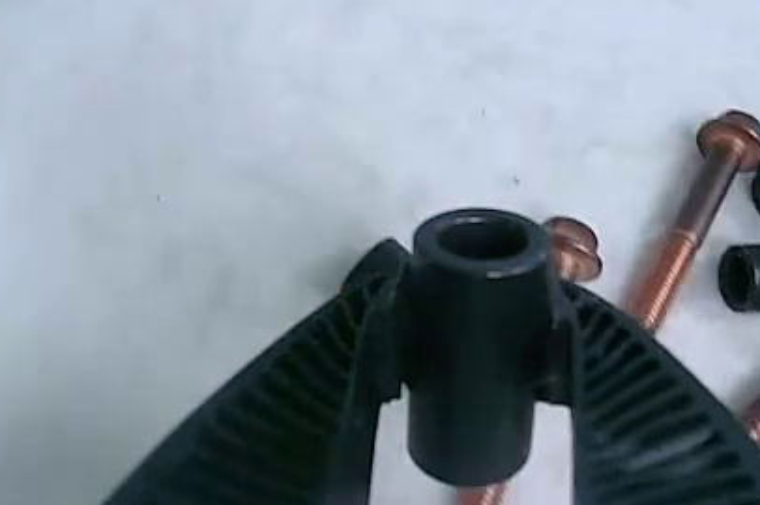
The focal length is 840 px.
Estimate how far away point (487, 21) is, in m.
0.271
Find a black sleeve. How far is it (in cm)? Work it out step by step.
Location: (476, 361)
Edges: (483, 210), (483, 485)
Size in pixels = 485 − 210 = 275 px
Physical size ≈ 4.2 cm
Distance = focal length × physical size ÷ size in pixels = 840 × 4.2 ÷ 275 = 12.8 cm
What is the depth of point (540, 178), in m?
0.242
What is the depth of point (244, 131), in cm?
22.4
